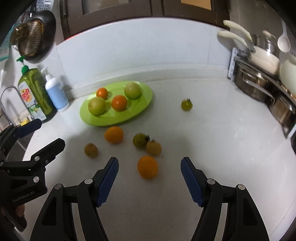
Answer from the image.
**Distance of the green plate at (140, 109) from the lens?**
About 26.2 centimeters.

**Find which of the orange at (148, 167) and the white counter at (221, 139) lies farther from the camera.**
It's the white counter.

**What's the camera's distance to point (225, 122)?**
It's roughly 23.7 centimeters from the lens.

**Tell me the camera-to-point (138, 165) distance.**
16.5 centimeters, roughly.

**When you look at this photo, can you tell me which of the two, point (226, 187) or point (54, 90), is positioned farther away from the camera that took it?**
The farther one is point (54, 90).

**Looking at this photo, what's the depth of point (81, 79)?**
Somewhere near 35.6 centimeters.

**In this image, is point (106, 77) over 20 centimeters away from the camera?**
Yes

